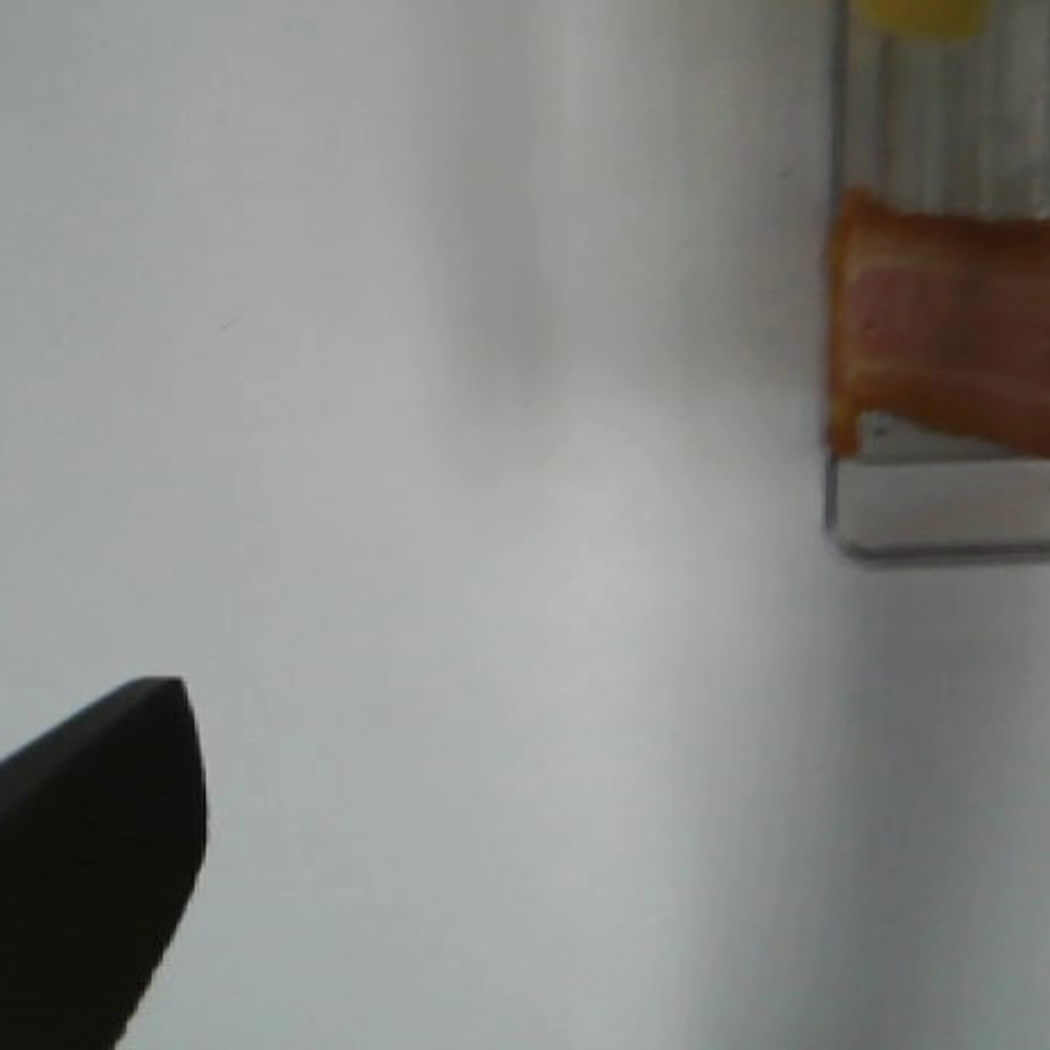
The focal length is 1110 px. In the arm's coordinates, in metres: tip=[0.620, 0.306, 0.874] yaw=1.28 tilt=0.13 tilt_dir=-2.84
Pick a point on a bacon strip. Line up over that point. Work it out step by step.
Bacon strip: pixel (976, 326)
Spot straight below the gripper: (673, 445)
Error right in the image ≈ 0.064 m
Error up in the image ≈ 0.030 m
Image right, in the arm's axes = (cos(yaw), sin(yaw)) = (cos(1.28), sin(1.28)) = (0.287, 0.958)
Image up, in the arm's axes = (-sin(yaw), cos(yaw)) = (-0.958, 0.287)
Move = error right × image right + error up × image up = 0.064 × (0.287, 0.958) + 0.030 × (-0.958, 0.287) = (-0.010, 0.070) m
Target = tip + move = (0.620, 0.306) + (-0.010, 0.070) = (0.610, 0.376) m
Distance to move = √((-0.010)² + 0.070²) = 0.071 m
Lined up already (within 0.02 m)? 0.071 ≥ 0.02, so no
